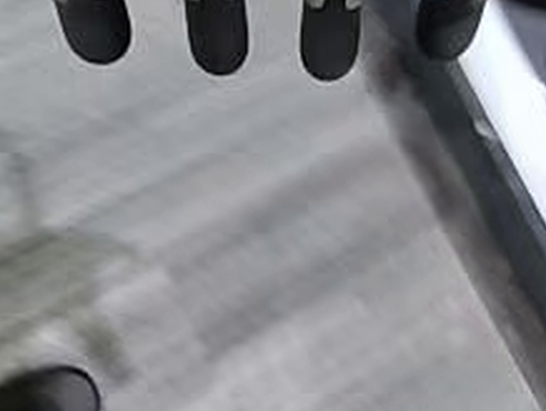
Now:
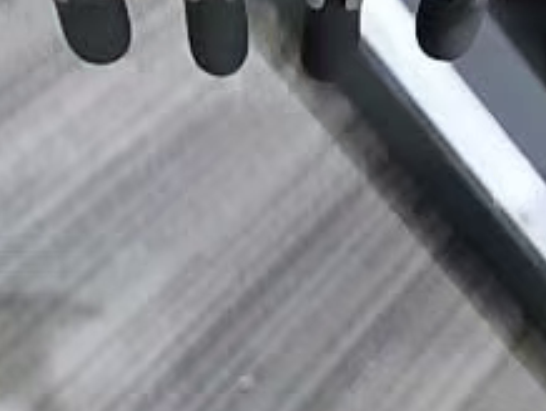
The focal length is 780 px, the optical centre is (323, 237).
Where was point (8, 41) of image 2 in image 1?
[281, 283]
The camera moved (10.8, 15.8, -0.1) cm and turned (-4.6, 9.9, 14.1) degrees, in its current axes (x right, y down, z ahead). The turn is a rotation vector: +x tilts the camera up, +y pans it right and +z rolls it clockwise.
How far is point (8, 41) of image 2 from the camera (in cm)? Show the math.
Match in image 1: (281, 283)
Lens distortion: small
Without the rotation = (281, 283) rotated by (4.6, -9.9, -14.1) degrees = (150, 247)
Parallax in y = 247 - 41 = 206 px
Pixels from centre = 247 - 237 = 10 px
Depth = (focal length * move down - pixels from centre * move ahead) / parallax = (780 * 15.8 - 10 * (-0.1)) / 206 = (12324 - (-1)) / 206 = 12325 / 206 = 59.8 cm
